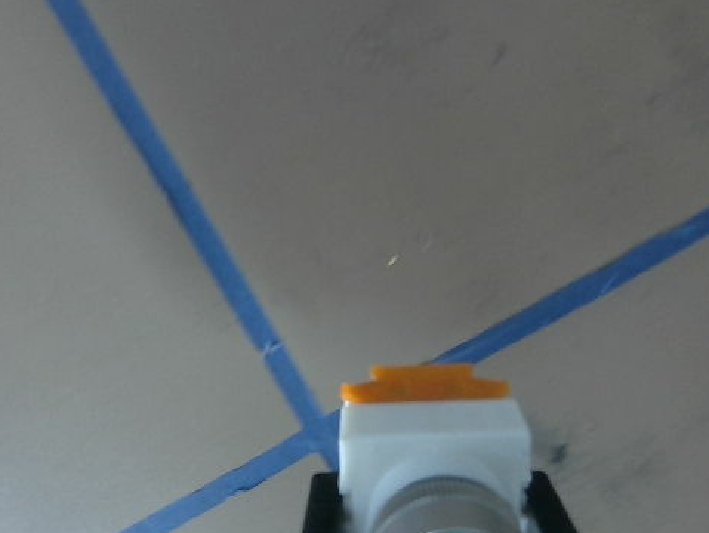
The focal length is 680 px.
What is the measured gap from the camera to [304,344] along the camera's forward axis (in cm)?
26.7

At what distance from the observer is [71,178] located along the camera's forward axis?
0.831ft

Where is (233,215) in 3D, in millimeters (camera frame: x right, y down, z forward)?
(-45, -19, 257)

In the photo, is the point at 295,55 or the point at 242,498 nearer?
the point at 295,55

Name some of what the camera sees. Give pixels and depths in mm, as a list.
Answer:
- button (437,473): 139 mm

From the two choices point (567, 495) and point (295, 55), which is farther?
point (567, 495)

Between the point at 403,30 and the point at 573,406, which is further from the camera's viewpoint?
the point at 573,406

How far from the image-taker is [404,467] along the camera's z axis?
14.0cm

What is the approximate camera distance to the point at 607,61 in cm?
25.2

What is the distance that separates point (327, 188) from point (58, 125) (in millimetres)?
99

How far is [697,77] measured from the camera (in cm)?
25.4

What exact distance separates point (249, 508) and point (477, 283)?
12.8 cm

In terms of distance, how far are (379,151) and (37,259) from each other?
13.3 cm

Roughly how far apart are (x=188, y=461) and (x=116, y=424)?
1.24 inches

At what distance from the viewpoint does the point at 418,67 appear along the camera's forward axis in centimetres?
25.1

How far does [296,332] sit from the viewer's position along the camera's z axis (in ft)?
0.872

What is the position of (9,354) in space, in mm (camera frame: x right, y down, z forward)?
(-130, 33, 263)

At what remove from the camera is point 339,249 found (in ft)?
0.856
